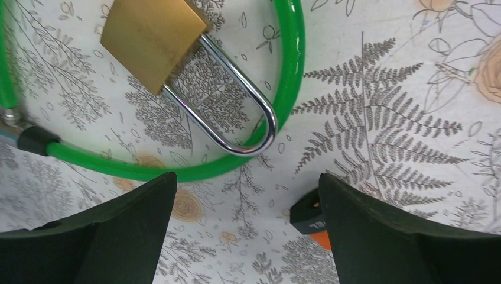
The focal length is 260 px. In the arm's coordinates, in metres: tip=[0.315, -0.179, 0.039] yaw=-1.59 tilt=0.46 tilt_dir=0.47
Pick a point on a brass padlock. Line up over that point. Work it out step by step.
Brass padlock: at (150, 41)
Spot straight below the gripper: (256, 157)
Offset right in the picture ≈ -0.056 m
Offset up in the picture ≈ 0.072 m
Picture right, in the arm's axes = (cos(yaw), sin(yaw)) = (cos(-1.59), sin(-1.59)) = (-0.019, -1.000)
Picture up, in the arm's axes = (-sin(yaw), cos(yaw)) = (1.000, -0.019)
Move = offset right × picture right + offset up × picture up = -0.056 × (-0.019, -1.000) + 0.072 × (1.000, -0.019) = (0.073, 0.055) m
New position = tip + move = (0.315, -0.179) + (0.073, 0.055) = (0.388, -0.124) m
Length of the move = √(0.073² + 0.055²) = 0.091 m
Lined up to begin with (within 0.02 m)? 0.091 ≥ 0.02, so no
